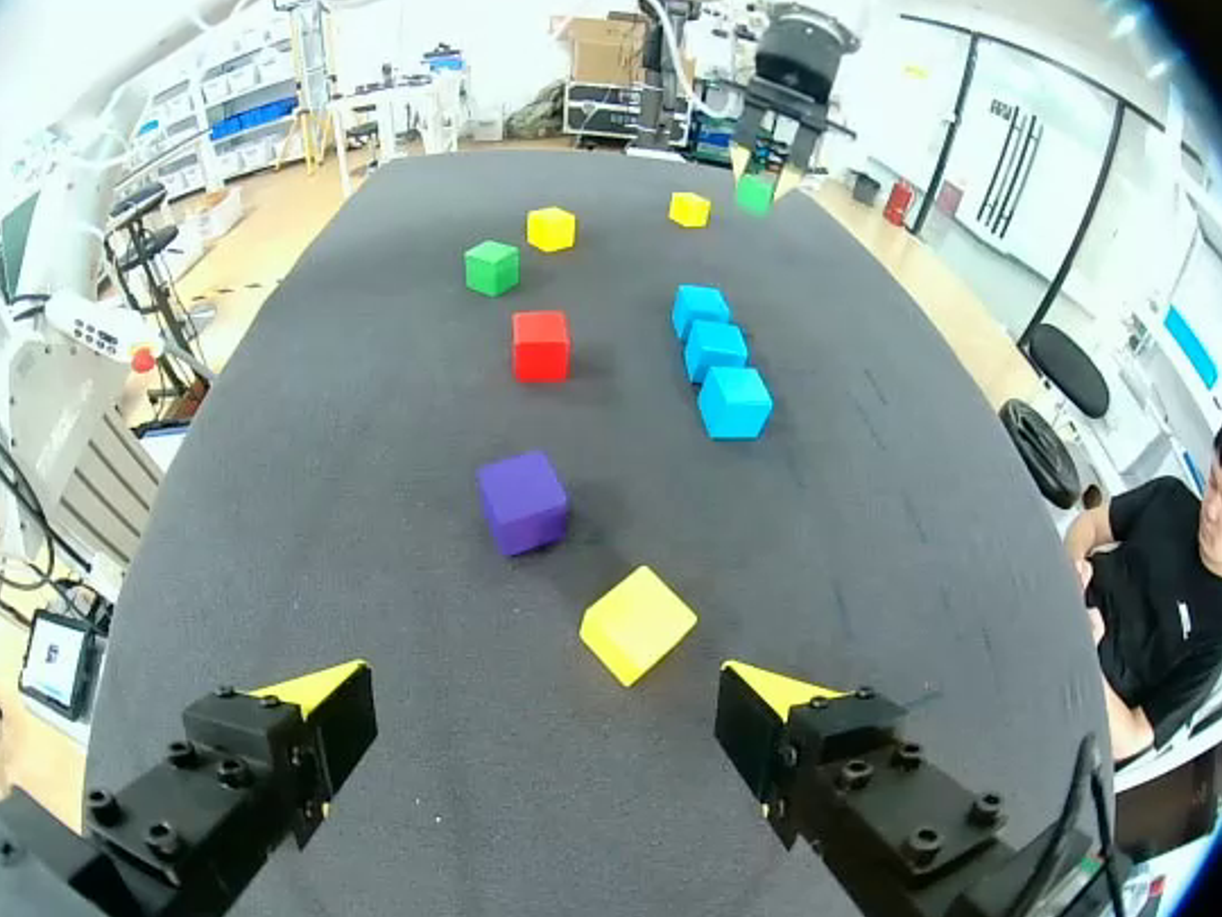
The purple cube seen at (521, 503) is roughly 1.3 inches across.
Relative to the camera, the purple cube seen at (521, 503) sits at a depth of 7.5 inches.
